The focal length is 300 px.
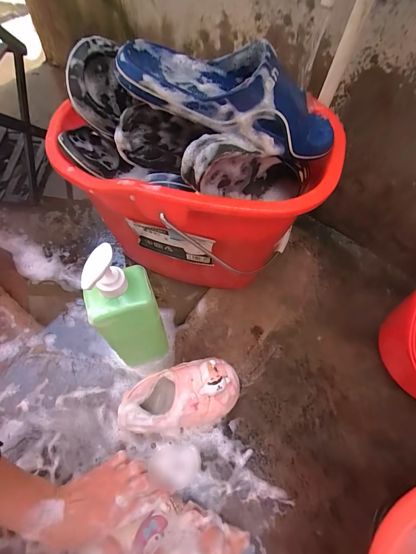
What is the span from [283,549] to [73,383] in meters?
0.406

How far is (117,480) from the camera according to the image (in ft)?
1.342

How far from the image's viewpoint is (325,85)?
0.435 m

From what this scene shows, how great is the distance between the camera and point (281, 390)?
52.3 centimetres

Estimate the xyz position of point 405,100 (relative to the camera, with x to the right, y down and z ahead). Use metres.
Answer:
(0.297, -0.266, 0.450)

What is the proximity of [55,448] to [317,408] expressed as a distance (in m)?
0.428

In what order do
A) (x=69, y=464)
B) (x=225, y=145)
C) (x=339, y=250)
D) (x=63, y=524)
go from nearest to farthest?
(x=225, y=145) < (x=63, y=524) < (x=69, y=464) < (x=339, y=250)

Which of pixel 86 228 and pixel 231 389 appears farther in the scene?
pixel 86 228

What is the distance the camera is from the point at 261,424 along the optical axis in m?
0.498

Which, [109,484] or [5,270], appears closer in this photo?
[109,484]

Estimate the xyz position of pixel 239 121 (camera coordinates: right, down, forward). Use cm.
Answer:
(3.5, -17.0, 32.6)

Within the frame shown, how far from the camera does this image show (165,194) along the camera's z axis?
1.139 ft

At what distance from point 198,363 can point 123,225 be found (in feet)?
0.968

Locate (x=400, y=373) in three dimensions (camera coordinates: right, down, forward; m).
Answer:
(0.343, 0.173, 0.531)

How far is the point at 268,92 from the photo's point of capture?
0.314 meters

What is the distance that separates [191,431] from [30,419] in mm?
261

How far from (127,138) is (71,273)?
1.171 feet

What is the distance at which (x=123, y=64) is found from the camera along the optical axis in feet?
1.031

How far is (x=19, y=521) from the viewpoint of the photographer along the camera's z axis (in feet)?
1.165

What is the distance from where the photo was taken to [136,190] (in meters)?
0.350

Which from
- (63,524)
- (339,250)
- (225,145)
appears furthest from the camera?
(339,250)

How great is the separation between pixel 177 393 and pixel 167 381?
0.061 m

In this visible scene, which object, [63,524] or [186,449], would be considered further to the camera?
[186,449]
